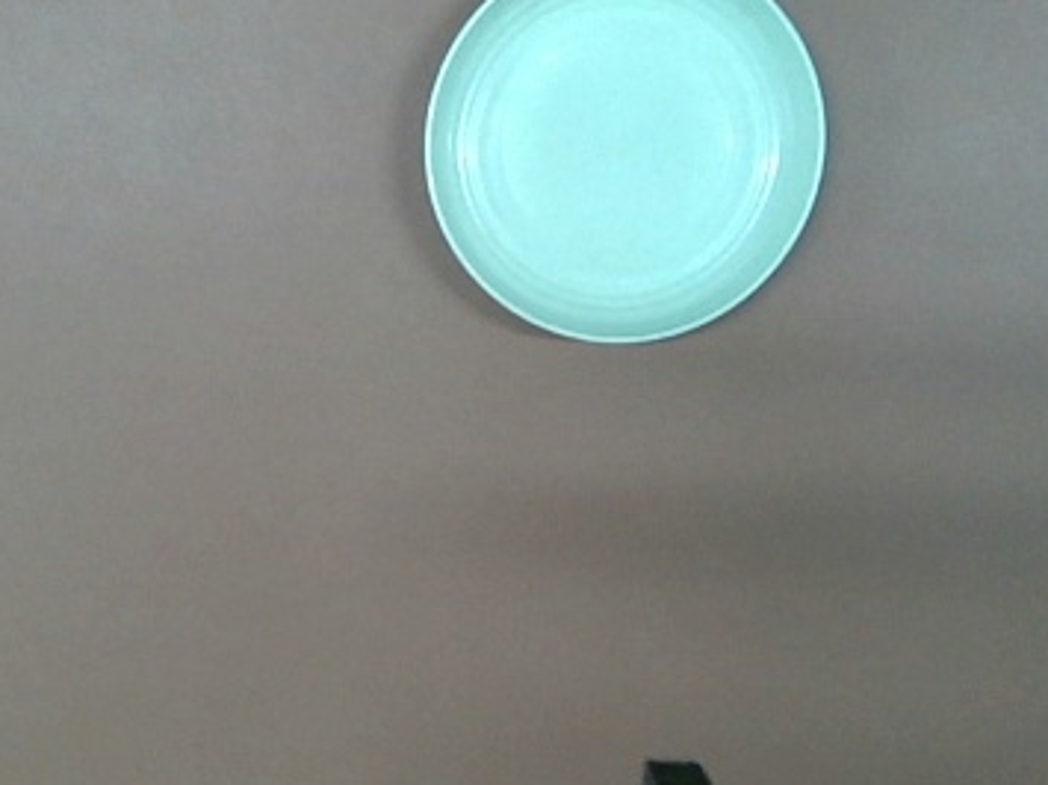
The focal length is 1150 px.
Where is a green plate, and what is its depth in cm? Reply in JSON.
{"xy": [630, 143], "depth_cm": 59.4}
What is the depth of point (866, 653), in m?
0.64
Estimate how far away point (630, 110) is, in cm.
59.1
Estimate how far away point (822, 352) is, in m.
0.61
